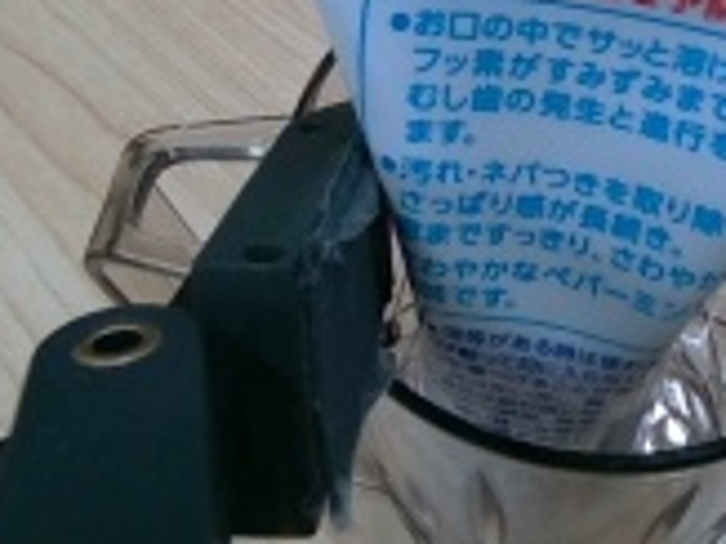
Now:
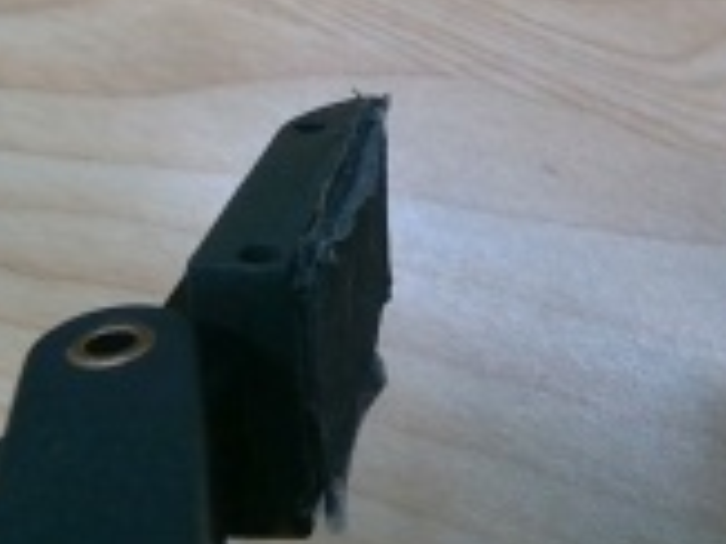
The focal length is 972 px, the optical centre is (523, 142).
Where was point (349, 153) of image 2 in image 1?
on the gripper
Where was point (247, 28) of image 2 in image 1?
out of view
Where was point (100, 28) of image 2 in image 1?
out of view
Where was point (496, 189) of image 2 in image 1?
out of view
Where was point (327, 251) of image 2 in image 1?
on the gripper
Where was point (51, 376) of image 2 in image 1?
on the gripper
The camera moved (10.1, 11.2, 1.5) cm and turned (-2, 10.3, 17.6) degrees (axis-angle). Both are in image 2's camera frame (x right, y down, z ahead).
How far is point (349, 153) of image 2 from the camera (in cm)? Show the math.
Same point in image 1: it moves with the camera, so can't triangulate
Depth by eye: about 9.2 cm
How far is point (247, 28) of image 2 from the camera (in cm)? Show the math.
Same point in image 1: out of view, so can't triangulate
Depth by eye: about 15.8 cm
